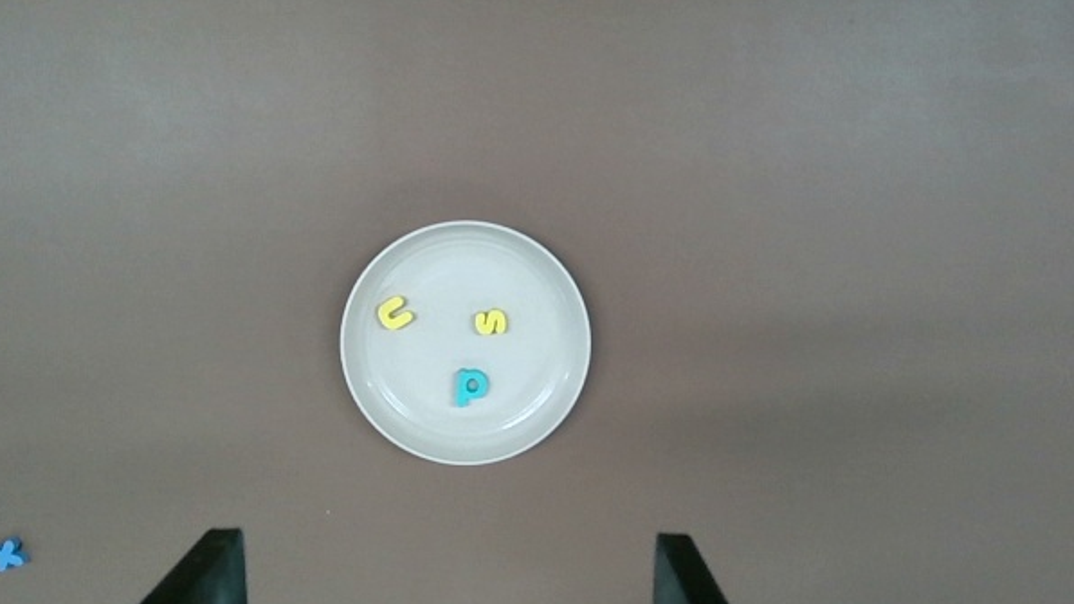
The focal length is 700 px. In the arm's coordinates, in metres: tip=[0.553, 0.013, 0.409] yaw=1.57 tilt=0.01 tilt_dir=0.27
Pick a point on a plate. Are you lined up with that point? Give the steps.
Plate: at (467, 320)
Where the gripper would land: (481, 304)
Offset right in the image: about -0.011 m
Offset up in the image: about -0.012 m
Image right, in the arm's axes = (cos(yaw), sin(yaw)) = (cos(1.57), sin(1.57)) = (0.001, 1.000)
Image up, in the arm's axes = (-sin(yaw), cos(yaw)) = (-1.000, 0.001)
Move = offset right * image right + offset up * image up = -0.011 * (0.001, 1.000) + (-0.012) * (-1.000, 0.001) = (0.012, -0.011) m
Goal = tip + move = (0.553, 0.013) + (0.012, -0.011) = (0.565, 0.002) m
Length of the move = sqrt(0.012^2 + (-0.011)^2) = 0.016 m
Lined up (within 0.02 m)? 0.016 < 0.02, so yes
